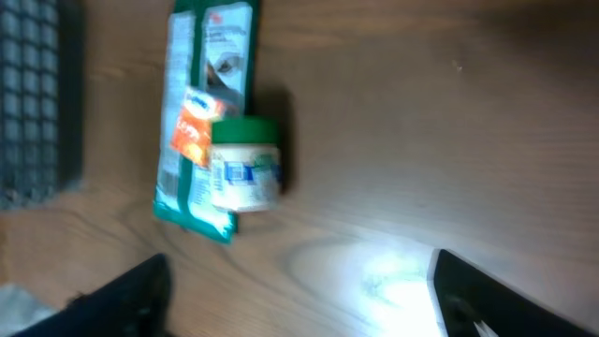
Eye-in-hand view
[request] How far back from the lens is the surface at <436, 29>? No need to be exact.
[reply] That's 24 cm.
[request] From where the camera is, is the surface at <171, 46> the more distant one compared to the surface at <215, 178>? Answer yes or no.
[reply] yes
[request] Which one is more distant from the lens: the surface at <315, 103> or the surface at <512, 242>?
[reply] The surface at <315, 103> is farther.
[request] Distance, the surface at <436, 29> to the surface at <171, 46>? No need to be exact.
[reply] Somewhere around 30 cm.
